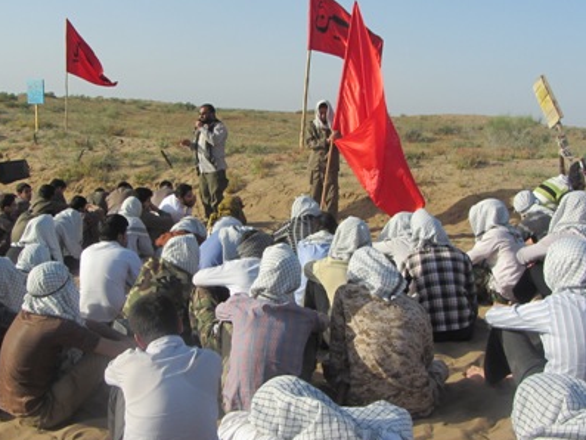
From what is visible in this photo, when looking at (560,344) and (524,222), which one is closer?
(560,344)

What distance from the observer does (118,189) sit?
9.65m

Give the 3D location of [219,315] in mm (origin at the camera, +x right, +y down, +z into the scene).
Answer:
(-407, 524, 4201)

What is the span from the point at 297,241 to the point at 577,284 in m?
3.29

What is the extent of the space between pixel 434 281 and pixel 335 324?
125 centimetres

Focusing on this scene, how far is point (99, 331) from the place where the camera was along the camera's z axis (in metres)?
4.47

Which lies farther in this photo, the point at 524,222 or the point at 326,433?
the point at 524,222

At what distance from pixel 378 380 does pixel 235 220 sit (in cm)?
313

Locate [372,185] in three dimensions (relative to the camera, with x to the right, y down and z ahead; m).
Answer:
(0.85, -0.37, 8.26)

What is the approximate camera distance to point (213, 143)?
10.3 metres

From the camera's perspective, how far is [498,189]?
11280 millimetres

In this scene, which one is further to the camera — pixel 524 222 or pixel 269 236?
pixel 524 222

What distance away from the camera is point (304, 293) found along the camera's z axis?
5.46m

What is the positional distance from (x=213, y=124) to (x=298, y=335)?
22.0 ft

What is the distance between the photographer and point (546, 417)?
7.79ft

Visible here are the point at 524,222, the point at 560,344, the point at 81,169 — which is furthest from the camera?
the point at 81,169

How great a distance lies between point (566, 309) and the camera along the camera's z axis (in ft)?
12.3

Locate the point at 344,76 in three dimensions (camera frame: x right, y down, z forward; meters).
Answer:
(0.56, -1.58, 8.44)

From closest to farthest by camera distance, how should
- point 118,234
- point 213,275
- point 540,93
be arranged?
point 213,275
point 118,234
point 540,93

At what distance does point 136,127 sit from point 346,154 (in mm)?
19522

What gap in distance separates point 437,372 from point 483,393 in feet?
1.18

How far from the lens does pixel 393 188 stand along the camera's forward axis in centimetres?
829

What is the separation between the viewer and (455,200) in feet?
36.1
